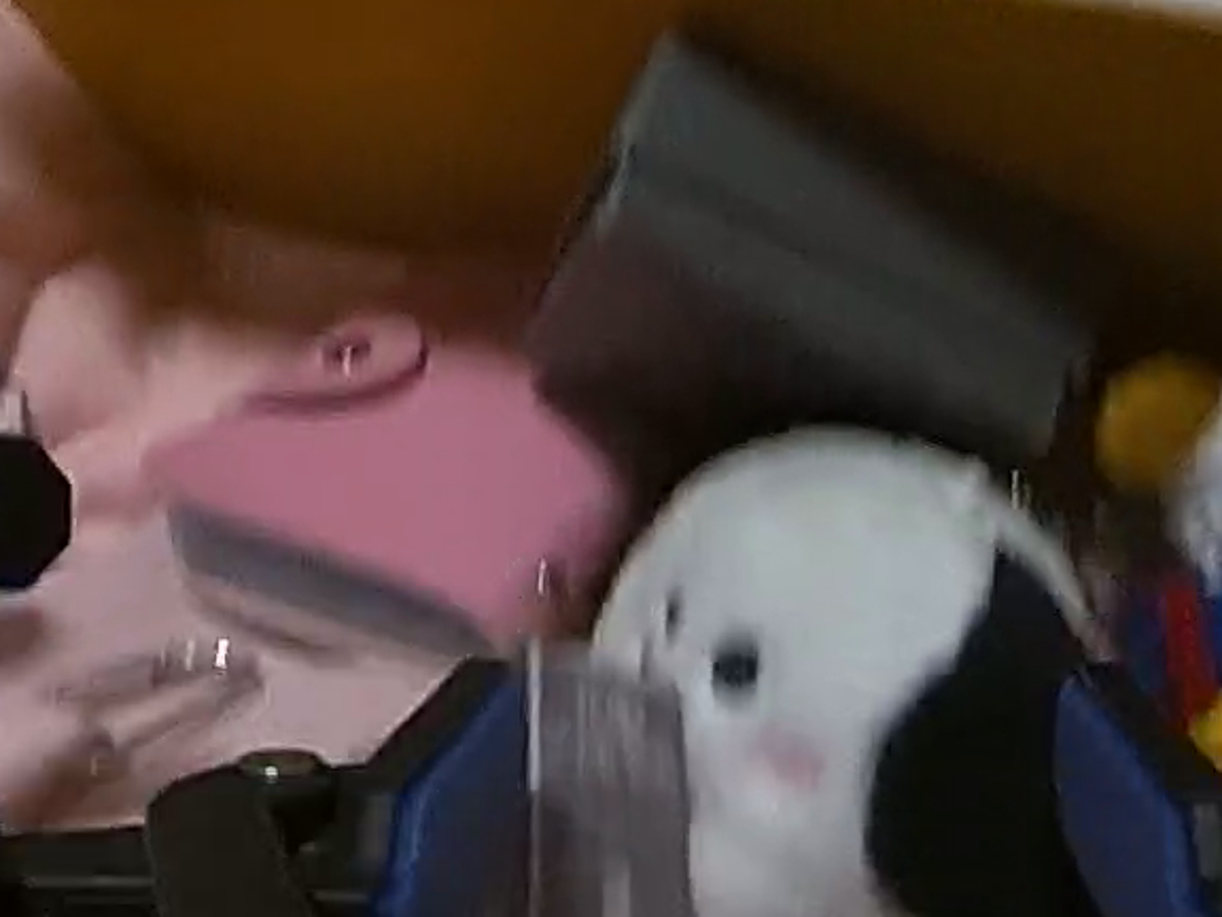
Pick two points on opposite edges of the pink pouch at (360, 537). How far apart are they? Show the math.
True size ≈ 6.4 cm
Edge pixels: (248, 618), (547, 404)
Size in pixels = √((547 − 248)² + (618 − 404)²) = 368 px
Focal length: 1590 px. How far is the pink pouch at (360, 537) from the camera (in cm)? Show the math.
Distance from the camera = focal length × true size ÷ size in pixels = 1590 × 6.4 ÷ 368 = 27.7 cm
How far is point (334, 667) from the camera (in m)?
0.242
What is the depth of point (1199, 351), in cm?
24.9
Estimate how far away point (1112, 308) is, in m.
0.230
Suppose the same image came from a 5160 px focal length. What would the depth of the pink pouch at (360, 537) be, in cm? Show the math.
Distance from the camera = focal length × true size ÷ size in pixels = 5160 × 6.4 ÷ 368 = 89.7 cm
